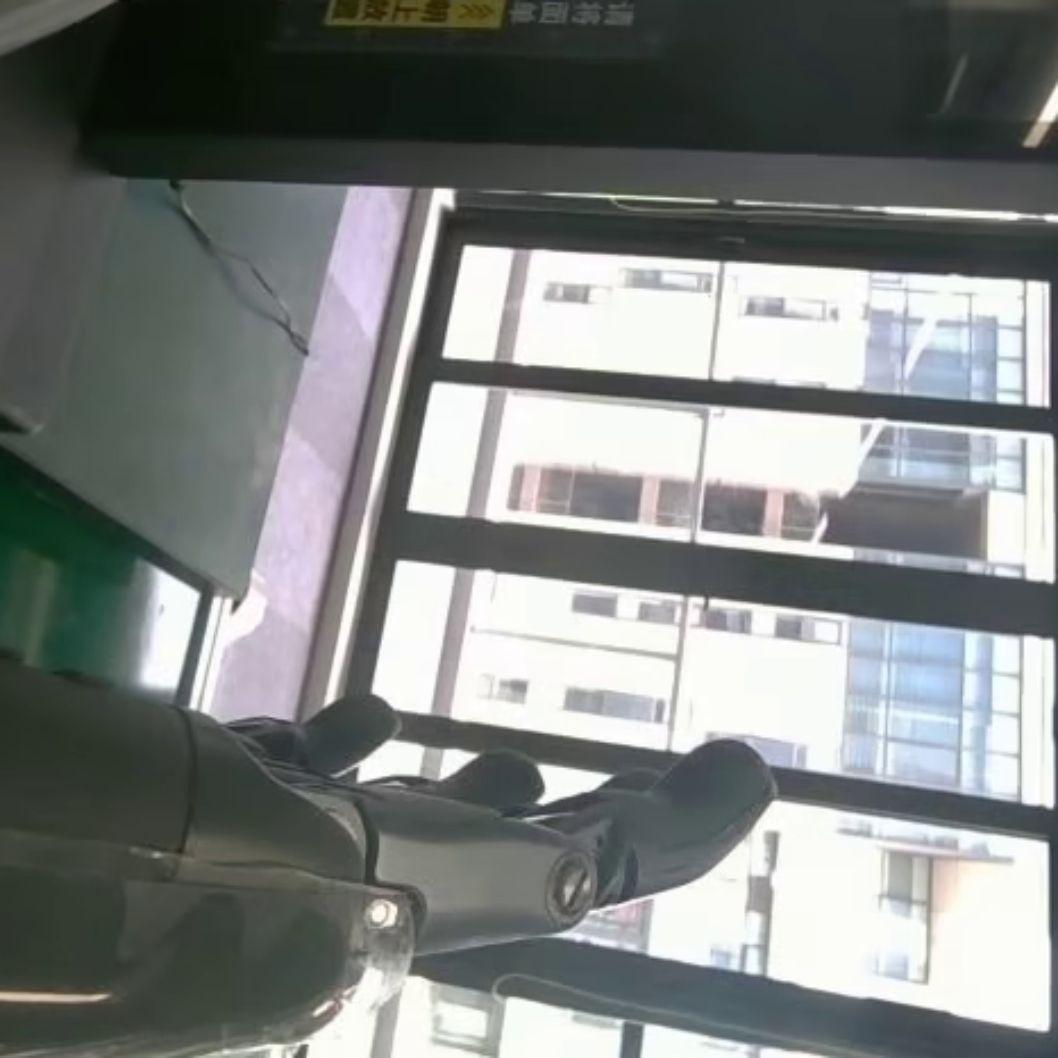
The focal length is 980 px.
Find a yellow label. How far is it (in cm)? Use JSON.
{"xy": [457, 14], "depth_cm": 47.7}
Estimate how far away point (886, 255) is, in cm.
330.7
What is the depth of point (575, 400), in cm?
335.8
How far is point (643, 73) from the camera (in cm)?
44.8
